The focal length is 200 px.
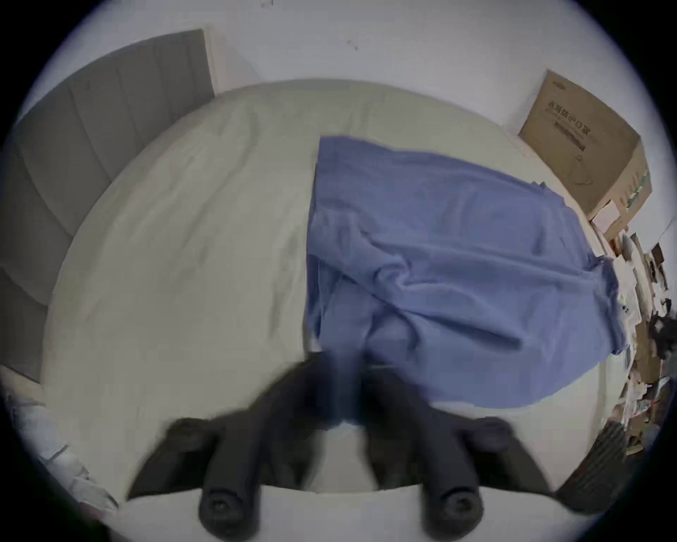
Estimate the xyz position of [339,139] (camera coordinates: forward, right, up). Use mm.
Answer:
(249, 1, 192)

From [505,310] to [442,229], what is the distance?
3.76 inches

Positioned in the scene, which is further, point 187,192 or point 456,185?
point 456,185

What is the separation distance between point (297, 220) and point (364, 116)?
0.307 meters

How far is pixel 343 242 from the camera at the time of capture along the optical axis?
15.3 centimetres

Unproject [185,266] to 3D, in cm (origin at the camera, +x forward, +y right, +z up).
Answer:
(14.0, -13.2, 0.4)

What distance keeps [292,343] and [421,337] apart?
0.266 feet

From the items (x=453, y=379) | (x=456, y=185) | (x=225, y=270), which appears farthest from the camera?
(x=456, y=185)

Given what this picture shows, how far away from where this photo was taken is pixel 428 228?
17.1 centimetres

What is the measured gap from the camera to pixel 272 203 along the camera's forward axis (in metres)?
0.176

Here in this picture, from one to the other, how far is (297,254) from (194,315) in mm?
93

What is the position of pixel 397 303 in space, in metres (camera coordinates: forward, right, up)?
(0.124, 0.038, -0.020)

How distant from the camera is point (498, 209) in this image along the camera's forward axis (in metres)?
0.202

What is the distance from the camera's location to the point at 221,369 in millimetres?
107

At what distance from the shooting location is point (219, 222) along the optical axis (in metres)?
0.164

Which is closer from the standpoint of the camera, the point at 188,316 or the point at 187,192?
the point at 188,316

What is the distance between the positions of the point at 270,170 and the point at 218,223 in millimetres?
89

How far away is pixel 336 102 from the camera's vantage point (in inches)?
14.42

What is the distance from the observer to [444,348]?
11.7 centimetres

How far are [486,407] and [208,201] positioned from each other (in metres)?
0.315

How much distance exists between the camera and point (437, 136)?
29.8cm

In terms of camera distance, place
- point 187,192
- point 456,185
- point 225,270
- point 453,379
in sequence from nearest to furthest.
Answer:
point 453,379 → point 225,270 → point 187,192 → point 456,185

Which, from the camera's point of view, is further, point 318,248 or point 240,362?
point 318,248
